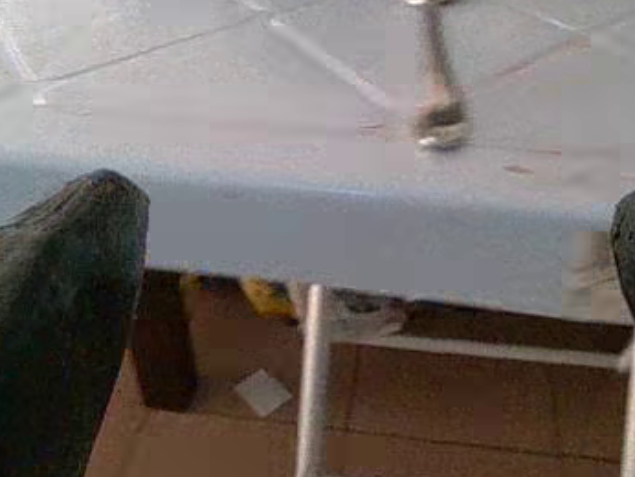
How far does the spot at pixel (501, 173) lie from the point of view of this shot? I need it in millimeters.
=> 195 millimeters
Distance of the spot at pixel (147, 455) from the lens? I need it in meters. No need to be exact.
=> 0.97 meters
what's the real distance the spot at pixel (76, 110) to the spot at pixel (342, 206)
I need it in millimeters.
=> 95 millimeters
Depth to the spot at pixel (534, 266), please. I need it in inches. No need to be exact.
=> 8 inches
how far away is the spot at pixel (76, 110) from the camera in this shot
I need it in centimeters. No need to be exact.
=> 23 centimeters
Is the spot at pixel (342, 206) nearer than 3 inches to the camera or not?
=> no
